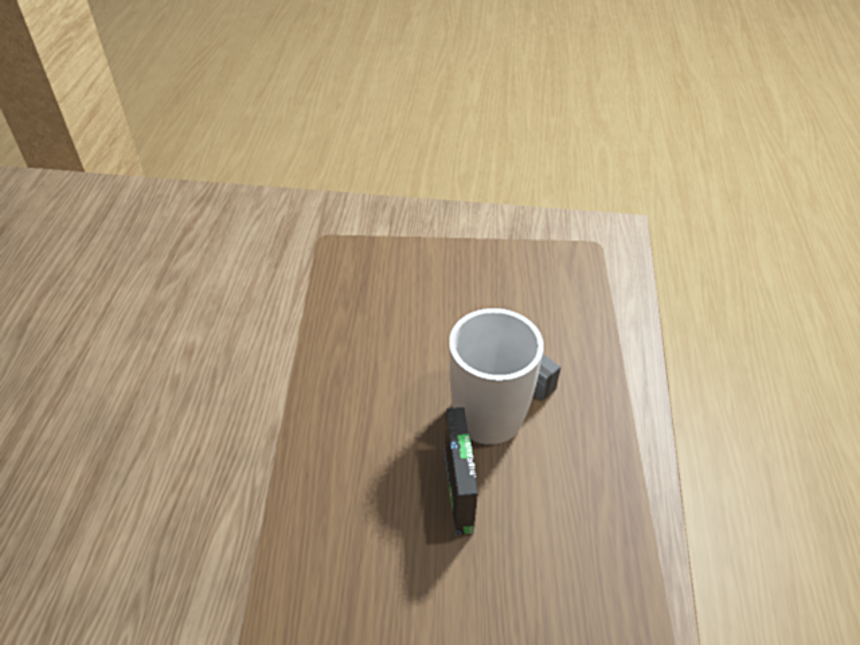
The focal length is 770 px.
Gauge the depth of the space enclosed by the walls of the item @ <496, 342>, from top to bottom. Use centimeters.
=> 10.2 cm.
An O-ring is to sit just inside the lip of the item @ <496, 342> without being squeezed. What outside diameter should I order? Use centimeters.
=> 7.1 cm.
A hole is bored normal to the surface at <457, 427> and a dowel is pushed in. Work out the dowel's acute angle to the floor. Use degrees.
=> 89°.
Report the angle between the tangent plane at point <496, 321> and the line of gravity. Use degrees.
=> 0°.
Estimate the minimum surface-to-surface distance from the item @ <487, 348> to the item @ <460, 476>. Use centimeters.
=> 0.7 cm.
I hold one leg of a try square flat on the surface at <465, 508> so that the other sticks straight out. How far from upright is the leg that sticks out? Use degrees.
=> 90°.
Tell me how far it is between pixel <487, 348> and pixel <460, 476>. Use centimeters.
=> 14.3 cm.
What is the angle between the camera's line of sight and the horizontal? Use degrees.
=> 48°.
